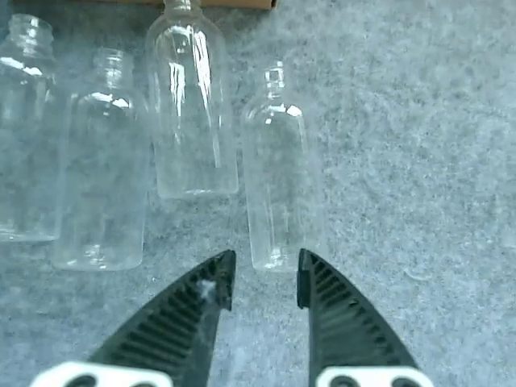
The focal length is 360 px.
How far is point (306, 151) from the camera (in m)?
0.221
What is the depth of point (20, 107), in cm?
19.9
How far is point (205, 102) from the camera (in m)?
0.213
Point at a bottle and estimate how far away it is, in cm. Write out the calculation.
Pixel: (192, 136)
Edge pixels: (150, 101), (228, 94)
Span in the image = √((228 − 150)² + (101 − 94)²) = 78 px
True span ≈ 4.5 cm
Depth = focal length × true span ÷ span in the image = 360 × 4.5 ÷ 78 = 20.8 cm
